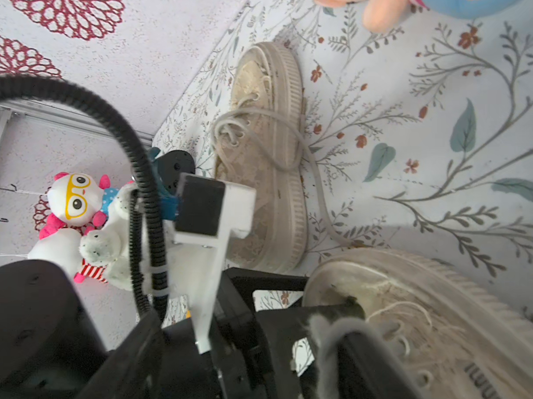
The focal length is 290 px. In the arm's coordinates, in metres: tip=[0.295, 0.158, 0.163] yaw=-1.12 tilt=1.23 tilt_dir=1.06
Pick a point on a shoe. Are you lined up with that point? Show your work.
Shoe: at (501, 381)
Going straight down, the gripper lands at: (247, 332)
Gap right in the image ~ 0.022 m
Gap up in the image ~ -0.018 m
Image right, in the arm's axes = (cos(yaw), sin(yaw)) = (cos(-1.12), sin(-1.12)) = (0.436, -0.900)
Image up, in the arm's axes = (-sin(yaw), cos(yaw)) = (0.900, 0.436)
Move = gap right * image right + gap up * image up = 0.022 * (0.436, -0.900) + (-0.018) * (0.900, 0.436) = (-0.007, -0.028) m
New position = tip + move = (0.295, 0.158) + (-0.007, -0.028) = (0.288, 0.130) m
Distance to move = sqrt((-0.007)**2 + (-0.028)**2) = 0.029 m
Lined up (within 0.02 m)? 0.029 >= 0.02, so no
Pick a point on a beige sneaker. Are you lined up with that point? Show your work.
Beige sneaker: at (256, 145)
Going straight down, the gripper lands at: (247, 332)
Gap right in the image ~ -0.118 m (measured in the arm's xy plane; from this camera angle, the point appears right of the landing spot)
Gap up in the image ~ 0.140 m
Image right, in the arm's axes = (cos(yaw), sin(yaw)) = (cos(-1.12), sin(-1.12)) = (0.436, -0.900)
Image up, in the arm's axes = (-sin(yaw), cos(yaw)) = (0.900, 0.436)
Move = gap right * image right + gap up * image up = -0.118 * (0.436, -0.900) + 0.140 * (0.900, 0.436) = (0.075, 0.167) m
New position = tip + move = (0.295, 0.158) + (0.075, 0.167) = (0.370, 0.325) m
Distance to move = sqrt(0.075**2 + 0.167**2) = 0.183 m
Lined up (within 0.02 m)? 0.183 >= 0.02, so no
